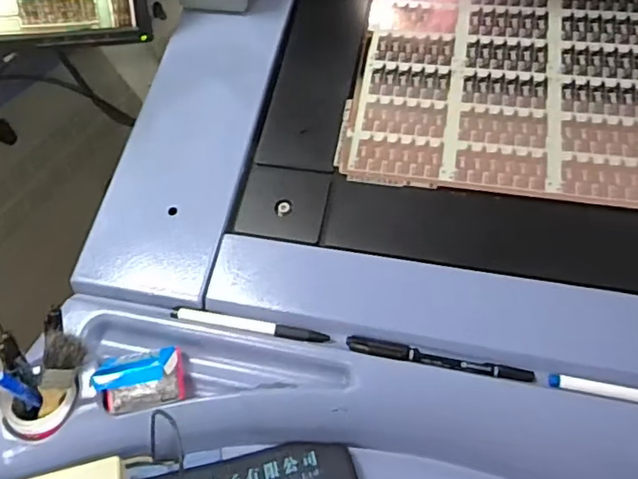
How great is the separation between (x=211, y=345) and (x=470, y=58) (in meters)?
0.37

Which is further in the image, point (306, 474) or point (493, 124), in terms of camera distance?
point (493, 124)

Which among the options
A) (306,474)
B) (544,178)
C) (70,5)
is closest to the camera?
(306,474)

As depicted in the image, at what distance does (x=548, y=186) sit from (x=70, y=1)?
19.66 inches

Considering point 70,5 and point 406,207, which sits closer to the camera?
point 406,207

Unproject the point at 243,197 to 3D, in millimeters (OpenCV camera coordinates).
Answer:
(-72, -40, 544)

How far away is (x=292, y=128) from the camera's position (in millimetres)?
568

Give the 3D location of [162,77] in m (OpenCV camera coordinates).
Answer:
(-0.165, -0.171, 0.599)

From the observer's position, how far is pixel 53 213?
111.1 centimetres

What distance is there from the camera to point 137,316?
0.50 meters

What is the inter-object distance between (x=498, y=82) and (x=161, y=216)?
348 mm

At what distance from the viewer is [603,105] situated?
54.8 cm

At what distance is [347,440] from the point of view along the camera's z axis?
47.9 cm

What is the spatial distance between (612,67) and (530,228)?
7.76 inches

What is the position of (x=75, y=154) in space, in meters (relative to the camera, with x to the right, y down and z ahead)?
(-0.469, -0.165, 1.095)

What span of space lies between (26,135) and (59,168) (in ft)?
0.30

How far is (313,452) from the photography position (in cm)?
47.4

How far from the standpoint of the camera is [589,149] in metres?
0.53

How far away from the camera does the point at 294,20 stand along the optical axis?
629 mm

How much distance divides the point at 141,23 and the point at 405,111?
300mm

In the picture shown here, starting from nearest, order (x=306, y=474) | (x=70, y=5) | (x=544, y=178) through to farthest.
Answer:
(x=306, y=474) → (x=544, y=178) → (x=70, y=5)

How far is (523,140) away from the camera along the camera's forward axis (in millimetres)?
539

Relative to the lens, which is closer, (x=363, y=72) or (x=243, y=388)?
(x=243, y=388)
